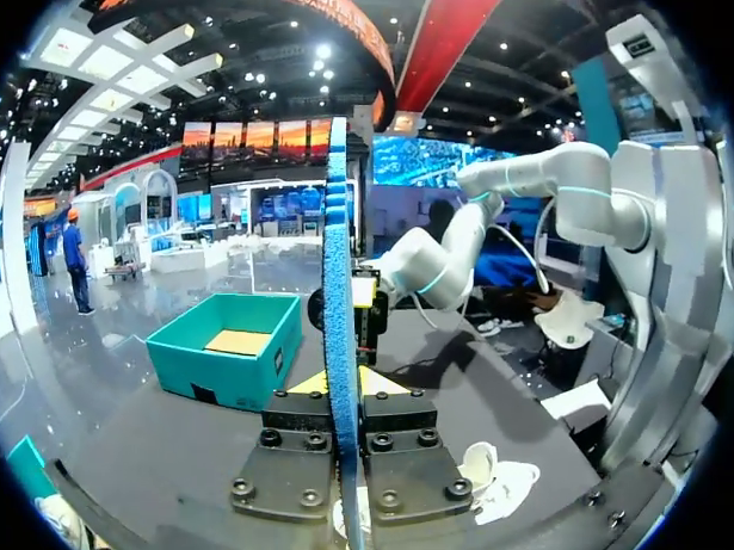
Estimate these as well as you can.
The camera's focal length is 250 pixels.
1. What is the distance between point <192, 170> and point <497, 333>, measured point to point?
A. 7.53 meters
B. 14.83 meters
A. 7.53 meters
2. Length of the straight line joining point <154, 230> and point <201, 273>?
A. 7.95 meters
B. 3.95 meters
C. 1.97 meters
C. 1.97 meters
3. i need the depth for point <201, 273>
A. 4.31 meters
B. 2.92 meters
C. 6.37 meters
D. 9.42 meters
A. 4.31 meters
